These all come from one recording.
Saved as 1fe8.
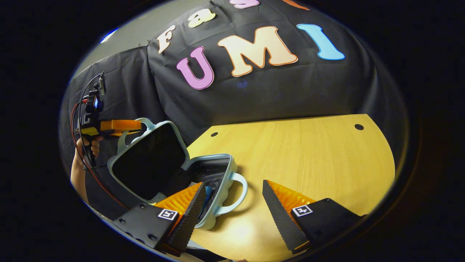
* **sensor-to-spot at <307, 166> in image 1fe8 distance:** 323 mm
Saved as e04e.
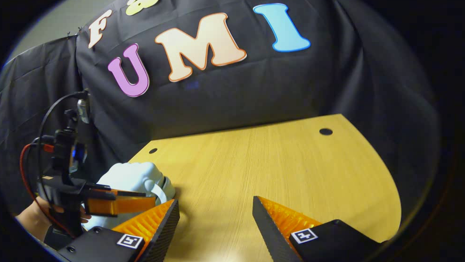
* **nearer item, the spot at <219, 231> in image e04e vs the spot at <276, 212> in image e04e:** the spot at <276, 212> in image e04e
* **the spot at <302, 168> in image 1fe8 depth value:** 323 mm
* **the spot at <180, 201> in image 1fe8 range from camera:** 92 mm
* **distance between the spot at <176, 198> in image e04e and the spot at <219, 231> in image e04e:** 207 mm
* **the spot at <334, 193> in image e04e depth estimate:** 311 mm
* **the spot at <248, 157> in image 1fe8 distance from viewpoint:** 480 mm
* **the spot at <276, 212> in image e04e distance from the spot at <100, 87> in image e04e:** 1149 mm
